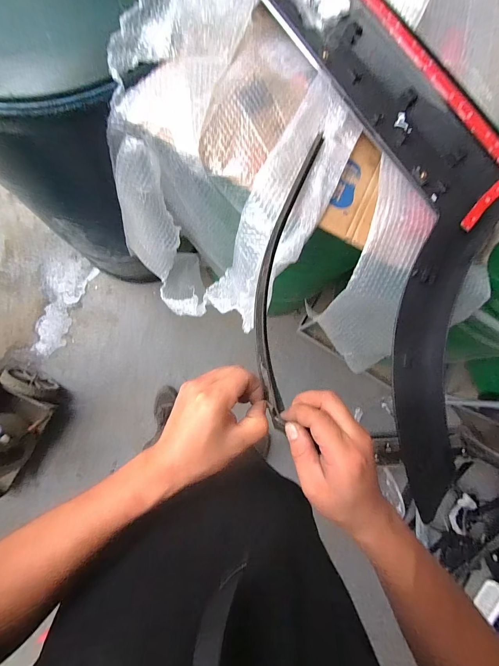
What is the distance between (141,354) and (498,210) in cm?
123.9

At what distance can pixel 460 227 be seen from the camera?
0.480 meters

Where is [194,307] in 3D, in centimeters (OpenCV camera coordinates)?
(-13.1, -6.1, 70.8)

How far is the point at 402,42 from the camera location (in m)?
0.498

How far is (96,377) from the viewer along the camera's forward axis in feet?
4.184

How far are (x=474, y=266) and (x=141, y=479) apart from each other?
589 mm

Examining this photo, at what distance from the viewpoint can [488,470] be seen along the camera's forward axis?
1300 millimetres

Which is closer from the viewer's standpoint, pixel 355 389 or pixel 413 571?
pixel 413 571

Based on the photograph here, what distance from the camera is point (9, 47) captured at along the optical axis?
1.552ft

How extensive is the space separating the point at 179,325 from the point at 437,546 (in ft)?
4.885

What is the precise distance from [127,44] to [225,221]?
0.302 m

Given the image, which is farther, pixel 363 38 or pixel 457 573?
pixel 457 573

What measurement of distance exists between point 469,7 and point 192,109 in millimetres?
574

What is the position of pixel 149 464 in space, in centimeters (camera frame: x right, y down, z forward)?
(-8.6, 11.3, 25.6)

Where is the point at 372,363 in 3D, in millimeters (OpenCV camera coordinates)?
(275, 68, 667)

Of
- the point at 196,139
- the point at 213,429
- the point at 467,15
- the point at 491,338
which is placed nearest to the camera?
the point at 213,429

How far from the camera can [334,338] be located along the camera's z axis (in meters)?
0.662

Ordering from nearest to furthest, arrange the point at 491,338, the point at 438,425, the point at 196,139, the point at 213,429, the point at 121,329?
the point at 213,429 < the point at 438,425 < the point at 196,139 < the point at 491,338 < the point at 121,329

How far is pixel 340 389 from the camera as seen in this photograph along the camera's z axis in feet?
4.488

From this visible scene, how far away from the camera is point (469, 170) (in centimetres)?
48.4

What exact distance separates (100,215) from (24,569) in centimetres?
82.5

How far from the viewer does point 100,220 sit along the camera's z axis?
0.850 meters
